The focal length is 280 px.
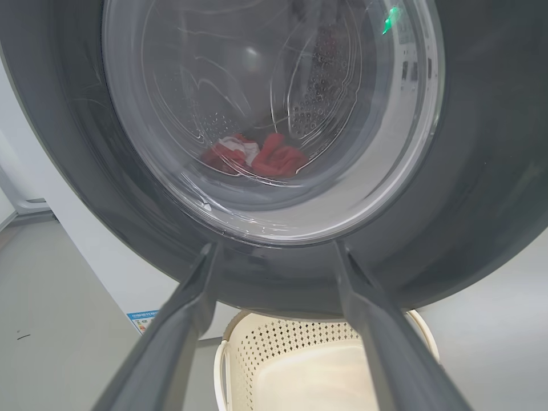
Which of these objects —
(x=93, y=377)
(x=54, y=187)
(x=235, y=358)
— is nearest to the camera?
(x=54, y=187)

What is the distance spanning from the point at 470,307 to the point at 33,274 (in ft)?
3.54

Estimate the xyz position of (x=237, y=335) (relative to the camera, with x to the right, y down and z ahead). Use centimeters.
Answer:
(-5.5, 19.5, 41.8)

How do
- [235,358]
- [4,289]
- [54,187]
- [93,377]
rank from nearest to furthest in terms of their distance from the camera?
[54,187] → [235,358] → [93,377] → [4,289]

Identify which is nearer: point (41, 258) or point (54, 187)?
point (54, 187)

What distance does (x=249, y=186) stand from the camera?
1.272 feet

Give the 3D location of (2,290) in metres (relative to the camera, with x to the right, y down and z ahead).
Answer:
(-0.731, 0.230, 0.722)

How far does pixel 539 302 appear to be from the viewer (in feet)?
1.77

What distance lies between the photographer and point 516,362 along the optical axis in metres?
0.45

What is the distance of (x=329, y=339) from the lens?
19.45 inches

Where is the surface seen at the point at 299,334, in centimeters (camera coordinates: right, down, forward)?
(4.4, 22.0, 48.0)

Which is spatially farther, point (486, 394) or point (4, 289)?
point (4, 289)

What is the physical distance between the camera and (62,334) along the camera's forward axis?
23.23 inches

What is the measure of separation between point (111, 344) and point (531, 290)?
86.5cm

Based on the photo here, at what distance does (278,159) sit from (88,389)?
52.8cm

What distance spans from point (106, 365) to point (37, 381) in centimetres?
13.4

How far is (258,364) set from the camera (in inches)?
18.51

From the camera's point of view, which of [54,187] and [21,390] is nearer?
[54,187]

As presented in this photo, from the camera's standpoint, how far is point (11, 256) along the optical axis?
84.1 centimetres

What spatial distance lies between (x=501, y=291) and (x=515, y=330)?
0.09 meters

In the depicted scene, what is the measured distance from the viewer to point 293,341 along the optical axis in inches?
19.00

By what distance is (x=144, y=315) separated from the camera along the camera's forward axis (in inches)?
18.40

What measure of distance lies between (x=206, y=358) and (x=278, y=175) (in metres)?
0.36
